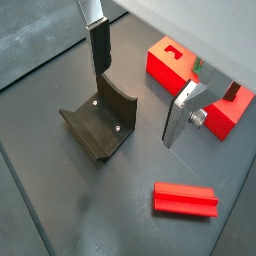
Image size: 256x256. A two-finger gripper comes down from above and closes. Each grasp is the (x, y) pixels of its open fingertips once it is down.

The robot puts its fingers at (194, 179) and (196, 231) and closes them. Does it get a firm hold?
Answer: Yes

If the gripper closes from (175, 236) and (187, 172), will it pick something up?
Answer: Yes

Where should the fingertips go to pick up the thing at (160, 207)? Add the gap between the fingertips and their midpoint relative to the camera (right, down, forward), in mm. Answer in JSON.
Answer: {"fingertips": [[180, 181], [184, 225]], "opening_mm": 57, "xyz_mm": [100, 97, 271]}

